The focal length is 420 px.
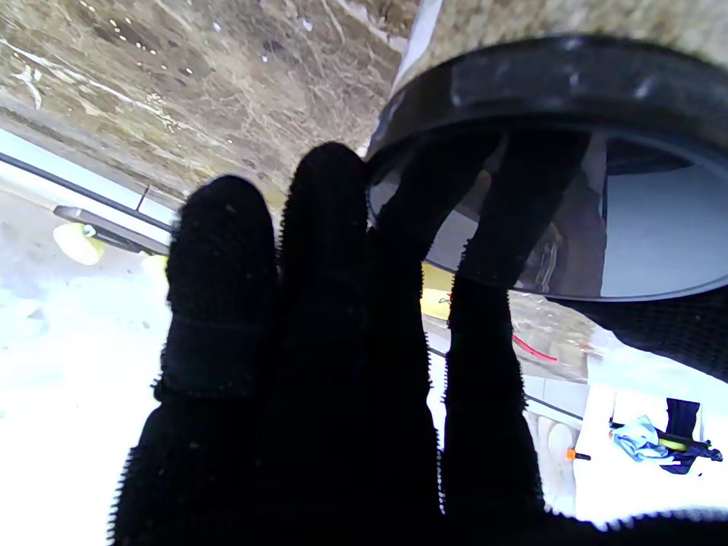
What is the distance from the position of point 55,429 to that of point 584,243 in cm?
44.8

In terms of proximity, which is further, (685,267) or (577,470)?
(577,470)

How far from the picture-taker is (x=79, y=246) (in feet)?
1.39

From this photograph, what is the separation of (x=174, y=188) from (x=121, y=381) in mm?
194

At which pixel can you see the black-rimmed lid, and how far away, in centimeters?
(577,83), 6.4 centimeters

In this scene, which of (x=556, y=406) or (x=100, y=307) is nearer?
(x=100, y=307)

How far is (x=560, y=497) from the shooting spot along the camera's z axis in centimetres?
86.3

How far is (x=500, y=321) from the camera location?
0.399 feet

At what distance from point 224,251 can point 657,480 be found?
1845 millimetres

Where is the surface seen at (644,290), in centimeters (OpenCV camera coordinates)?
(7.1, 0.4, 10.0)

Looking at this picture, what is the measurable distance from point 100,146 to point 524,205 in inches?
15.15

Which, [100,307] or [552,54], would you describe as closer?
[552,54]

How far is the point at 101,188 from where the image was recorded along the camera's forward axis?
43.5 centimetres

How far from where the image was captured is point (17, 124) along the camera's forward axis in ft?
1.21

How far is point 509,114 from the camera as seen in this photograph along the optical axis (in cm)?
6.8

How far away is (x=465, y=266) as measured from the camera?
11.8 centimetres

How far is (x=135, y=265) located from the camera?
1.496 feet

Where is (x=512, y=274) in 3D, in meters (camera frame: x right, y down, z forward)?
(0.042, 0.000, 0.114)
